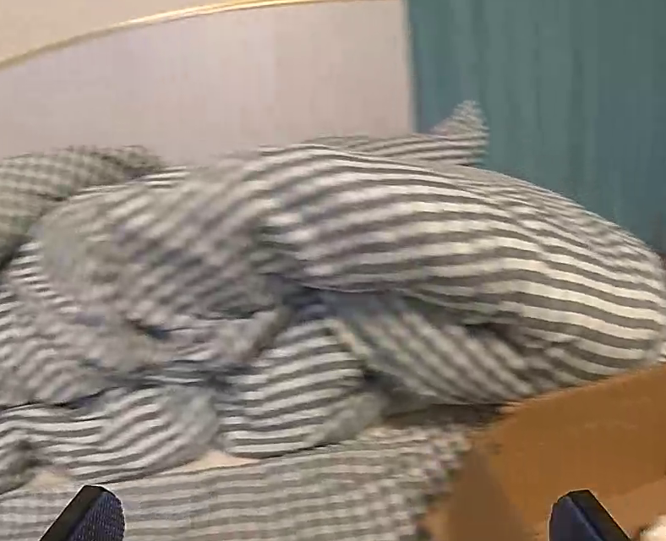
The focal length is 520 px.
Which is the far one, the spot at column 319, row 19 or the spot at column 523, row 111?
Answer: the spot at column 523, row 111
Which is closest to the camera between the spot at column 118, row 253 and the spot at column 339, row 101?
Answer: the spot at column 118, row 253
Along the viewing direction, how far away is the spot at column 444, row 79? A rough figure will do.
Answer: 1.4 metres
